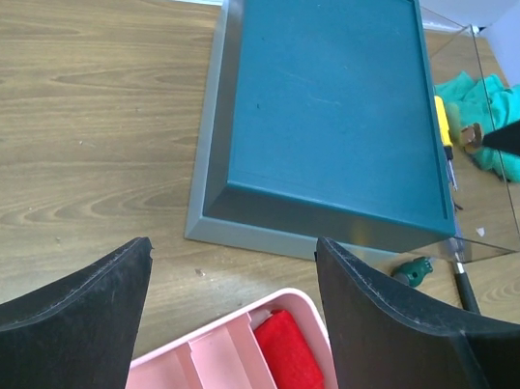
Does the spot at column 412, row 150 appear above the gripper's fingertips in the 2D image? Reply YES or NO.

YES.

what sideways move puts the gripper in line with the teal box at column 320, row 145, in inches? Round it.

Roughly 3 in right.

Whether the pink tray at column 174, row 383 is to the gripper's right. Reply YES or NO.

NO

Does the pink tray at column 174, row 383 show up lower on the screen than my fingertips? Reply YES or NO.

YES.

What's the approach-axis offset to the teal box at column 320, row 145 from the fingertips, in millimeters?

That'd be 173 mm.

